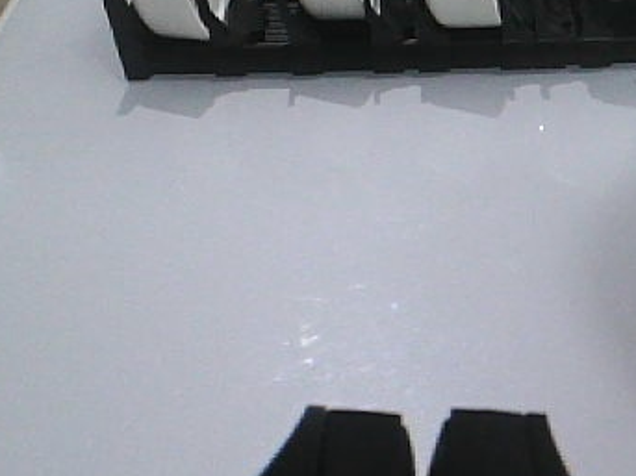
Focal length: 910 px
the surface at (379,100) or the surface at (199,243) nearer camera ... The surface at (199,243)
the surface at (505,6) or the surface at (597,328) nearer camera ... The surface at (597,328)
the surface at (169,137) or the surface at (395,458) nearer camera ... The surface at (395,458)
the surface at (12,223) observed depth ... 59.9 cm
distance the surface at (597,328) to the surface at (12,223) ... 36.6 cm
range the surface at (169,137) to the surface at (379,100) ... 14.8 cm
